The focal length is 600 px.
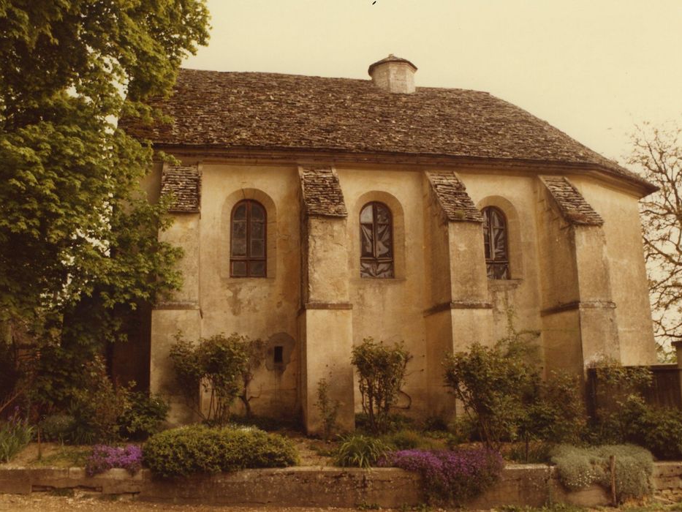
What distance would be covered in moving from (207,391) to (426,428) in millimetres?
5796

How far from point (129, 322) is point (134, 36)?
6.93m

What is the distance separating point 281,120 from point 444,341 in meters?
8.33

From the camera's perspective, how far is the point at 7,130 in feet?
43.0

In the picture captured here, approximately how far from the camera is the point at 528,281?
60.3 feet

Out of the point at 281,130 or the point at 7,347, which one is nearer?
the point at 7,347

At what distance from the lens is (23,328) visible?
54.5ft

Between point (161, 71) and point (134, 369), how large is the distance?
7.53m

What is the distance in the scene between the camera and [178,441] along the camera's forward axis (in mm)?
11200

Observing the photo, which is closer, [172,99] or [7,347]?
[7,347]

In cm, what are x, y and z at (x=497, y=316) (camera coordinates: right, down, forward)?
(464, 179, 1791)

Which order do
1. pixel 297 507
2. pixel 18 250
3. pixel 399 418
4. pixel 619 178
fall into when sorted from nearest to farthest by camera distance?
pixel 297 507 < pixel 18 250 < pixel 399 418 < pixel 619 178

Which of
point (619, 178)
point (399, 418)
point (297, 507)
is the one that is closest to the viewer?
point (297, 507)

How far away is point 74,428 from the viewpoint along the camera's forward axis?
13.1 metres

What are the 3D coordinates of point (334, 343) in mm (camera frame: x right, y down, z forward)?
(-164, 2174, 15039)

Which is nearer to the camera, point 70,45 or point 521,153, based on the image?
point 70,45

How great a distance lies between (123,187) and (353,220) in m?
6.71

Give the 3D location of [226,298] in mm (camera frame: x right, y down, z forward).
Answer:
(-3138, 1176, 16621)

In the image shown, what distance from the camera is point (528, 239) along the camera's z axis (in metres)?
18.7

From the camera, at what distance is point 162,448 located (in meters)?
11.1

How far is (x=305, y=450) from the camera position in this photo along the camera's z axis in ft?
43.6

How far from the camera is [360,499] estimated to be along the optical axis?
435 inches

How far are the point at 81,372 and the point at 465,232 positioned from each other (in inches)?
407
